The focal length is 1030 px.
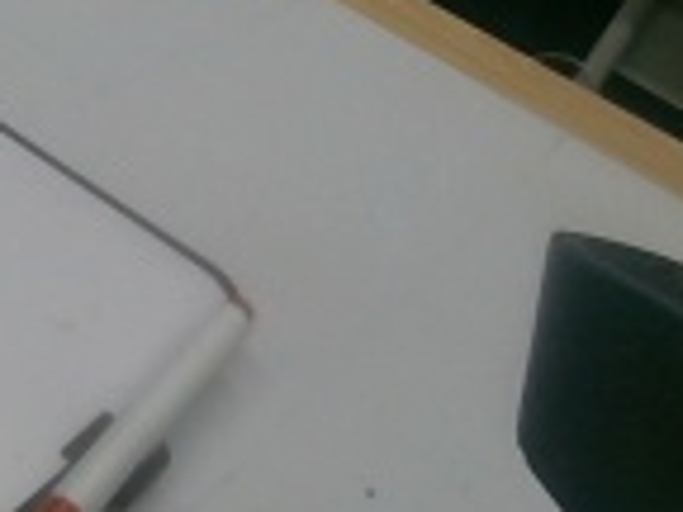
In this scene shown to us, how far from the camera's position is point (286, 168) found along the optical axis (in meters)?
0.34

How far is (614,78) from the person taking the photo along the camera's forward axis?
172.0 cm

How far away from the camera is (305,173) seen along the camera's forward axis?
34.1 centimetres

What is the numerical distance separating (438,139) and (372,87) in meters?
0.04

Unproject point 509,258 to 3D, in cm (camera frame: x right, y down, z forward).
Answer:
(5.1, 0.1, 35.0)

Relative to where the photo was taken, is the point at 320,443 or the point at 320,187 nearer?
the point at 320,443

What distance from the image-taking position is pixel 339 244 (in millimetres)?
318

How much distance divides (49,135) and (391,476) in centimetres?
14.3

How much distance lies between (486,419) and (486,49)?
26.9cm

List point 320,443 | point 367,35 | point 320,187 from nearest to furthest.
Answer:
point 320,443 → point 320,187 → point 367,35

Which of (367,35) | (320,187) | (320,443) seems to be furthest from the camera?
(367,35)

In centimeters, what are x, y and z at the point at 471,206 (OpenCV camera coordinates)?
(4.1, -1.7, 36.5)

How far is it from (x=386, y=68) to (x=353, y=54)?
14 mm

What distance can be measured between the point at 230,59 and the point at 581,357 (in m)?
0.30

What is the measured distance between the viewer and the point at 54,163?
289mm

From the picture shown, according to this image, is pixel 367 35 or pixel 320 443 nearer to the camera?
pixel 320 443

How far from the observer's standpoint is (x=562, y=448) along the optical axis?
101mm

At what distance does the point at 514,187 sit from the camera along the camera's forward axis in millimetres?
385

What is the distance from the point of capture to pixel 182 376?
0.793ft

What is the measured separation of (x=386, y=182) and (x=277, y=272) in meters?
0.07

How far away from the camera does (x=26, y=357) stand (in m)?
0.23

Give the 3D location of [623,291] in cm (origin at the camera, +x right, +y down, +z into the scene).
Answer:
(2.3, 0.3, 9.4)
